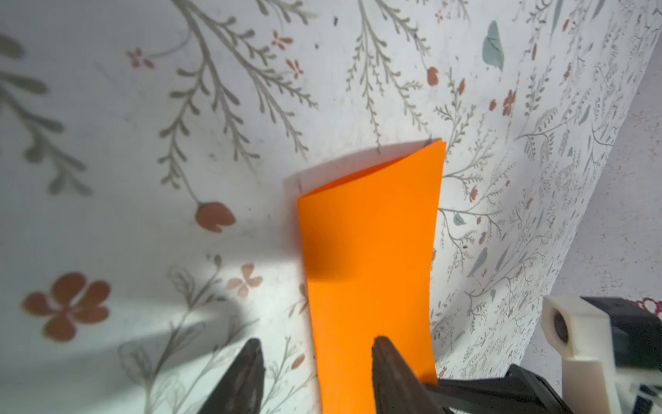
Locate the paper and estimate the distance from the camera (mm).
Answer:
[369,254], 130 mm

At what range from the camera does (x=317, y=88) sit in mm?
88

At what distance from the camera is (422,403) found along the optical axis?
0.208ft

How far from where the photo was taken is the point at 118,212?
0.209 ft

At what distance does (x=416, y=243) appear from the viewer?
0.154 m

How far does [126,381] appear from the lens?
7.8cm

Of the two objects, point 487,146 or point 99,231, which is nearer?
point 99,231

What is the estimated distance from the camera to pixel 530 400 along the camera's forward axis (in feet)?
0.637

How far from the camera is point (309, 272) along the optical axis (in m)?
0.111

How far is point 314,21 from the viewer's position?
8.0 centimetres

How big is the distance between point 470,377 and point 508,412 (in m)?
0.200

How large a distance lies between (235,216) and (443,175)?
0.400 feet

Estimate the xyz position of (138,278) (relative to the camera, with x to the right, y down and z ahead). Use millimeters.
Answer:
(-54, 19, 71)

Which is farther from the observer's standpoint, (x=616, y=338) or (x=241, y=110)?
(x=616, y=338)

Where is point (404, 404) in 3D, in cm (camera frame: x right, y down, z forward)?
(1.7, 4.4, 6.4)

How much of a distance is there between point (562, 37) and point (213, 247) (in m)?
0.277

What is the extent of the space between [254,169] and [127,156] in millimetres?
33

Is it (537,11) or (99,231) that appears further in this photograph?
(537,11)
